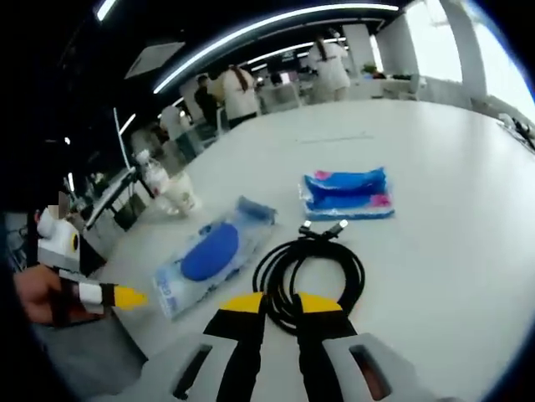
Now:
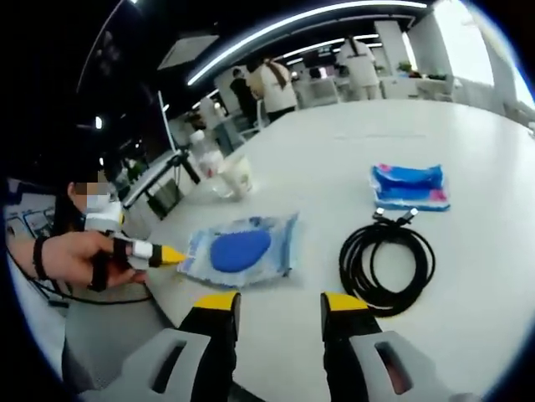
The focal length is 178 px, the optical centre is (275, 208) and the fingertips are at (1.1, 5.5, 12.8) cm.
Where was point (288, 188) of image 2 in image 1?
[227, 203]
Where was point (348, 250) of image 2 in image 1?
[261, 271]
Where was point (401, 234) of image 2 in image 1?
[329, 248]
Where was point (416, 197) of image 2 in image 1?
[354, 204]
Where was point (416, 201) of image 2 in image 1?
[354, 209]
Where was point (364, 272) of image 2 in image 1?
[283, 291]
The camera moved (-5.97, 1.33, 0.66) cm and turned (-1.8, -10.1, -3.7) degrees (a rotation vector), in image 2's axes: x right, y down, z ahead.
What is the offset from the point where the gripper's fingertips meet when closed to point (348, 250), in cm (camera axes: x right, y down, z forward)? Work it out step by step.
In image 1: (261, 271)
Lens distortion: too large to triangulate
Depth ≈ 19.0 cm
Right of the camera ≈ 8.5 cm
Down from the camera ≈ 4.9 cm
Offset = (right, down, depth) - fingertips = (8.5, 4.9, 19.0) - (1.1, 5.5, 12.8) = (7.4, -0.6, 6.2) cm
Between the fingers? no
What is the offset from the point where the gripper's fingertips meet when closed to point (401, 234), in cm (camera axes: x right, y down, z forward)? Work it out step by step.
In image 1: (329, 248)
Lens distortion: too large to triangulate
Depth ≈ 16.8 cm
Right of the camera ≈ 14.8 cm
Down from the camera ≈ 2.9 cm
Offset = (right, down, depth) - fingertips = (14.8, 2.9, 16.8) - (1.1, 5.5, 12.8) = (13.7, -2.6, 4.0) cm
Between the fingers? no
